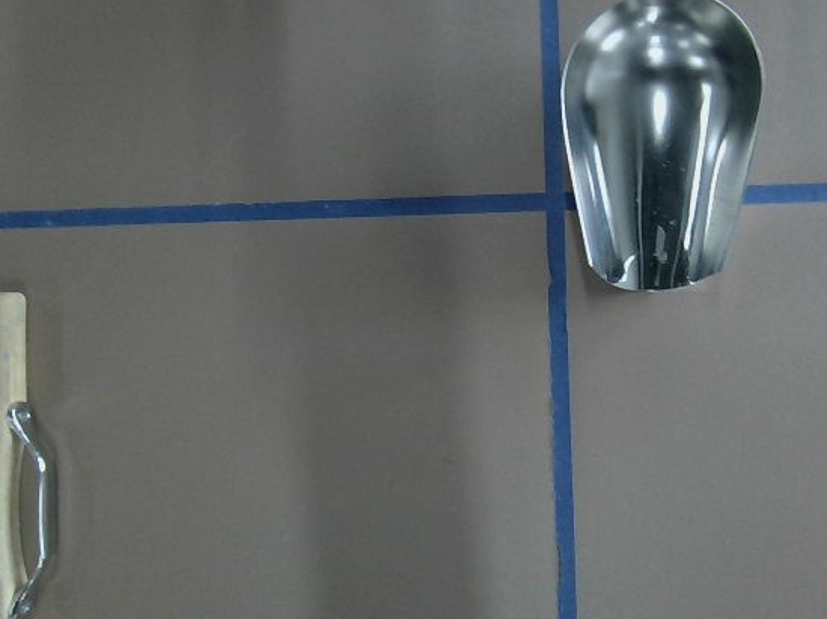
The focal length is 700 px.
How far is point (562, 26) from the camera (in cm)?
38.5
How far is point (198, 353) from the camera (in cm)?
39.0
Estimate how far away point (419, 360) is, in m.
0.382
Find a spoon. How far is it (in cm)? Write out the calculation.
Position in the image: (665, 73)
Endpoints: (562, 93), (761, 93)
Apparent size = 761 - 562 = 199 px
True size ≈ 9.6 cm
Depth = focal length × true size / apparent size = 700 × 9.6 / 199 = 33.8 cm
